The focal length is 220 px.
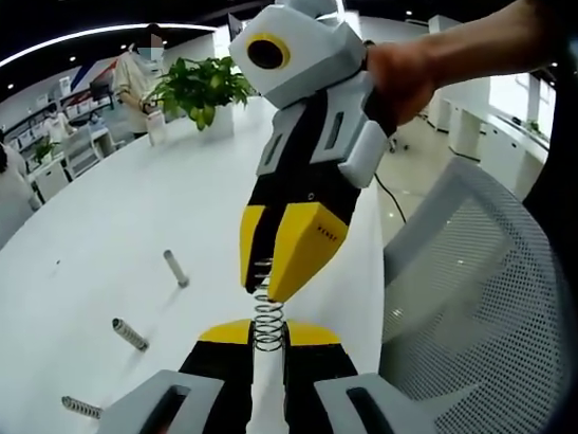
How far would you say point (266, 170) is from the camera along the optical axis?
140 mm

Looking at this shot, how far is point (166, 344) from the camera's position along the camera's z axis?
0.19 meters

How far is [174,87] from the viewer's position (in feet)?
1.86

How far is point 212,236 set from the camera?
0.34m

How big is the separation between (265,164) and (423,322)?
242 mm

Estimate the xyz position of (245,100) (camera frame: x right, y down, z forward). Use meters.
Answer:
(-0.151, -0.427, 0.724)

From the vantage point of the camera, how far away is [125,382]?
143 millimetres

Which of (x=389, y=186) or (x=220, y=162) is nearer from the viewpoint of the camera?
(x=220, y=162)

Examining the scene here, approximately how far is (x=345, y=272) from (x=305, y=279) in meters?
0.19

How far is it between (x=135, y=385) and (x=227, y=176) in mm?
455

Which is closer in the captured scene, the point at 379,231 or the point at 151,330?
the point at 151,330

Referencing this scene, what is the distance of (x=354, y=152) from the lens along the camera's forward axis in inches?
3.72

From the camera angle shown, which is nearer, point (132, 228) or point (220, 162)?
point (132, 228)

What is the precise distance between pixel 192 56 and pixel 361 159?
6.59 meters

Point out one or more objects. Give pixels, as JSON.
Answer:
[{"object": "coiled steel spring", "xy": [268, 309]}]

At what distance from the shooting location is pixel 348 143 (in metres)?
0.10

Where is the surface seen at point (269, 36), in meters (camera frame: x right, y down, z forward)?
(-0.009, -0.104, 0.097)

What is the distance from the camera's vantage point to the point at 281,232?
101mm
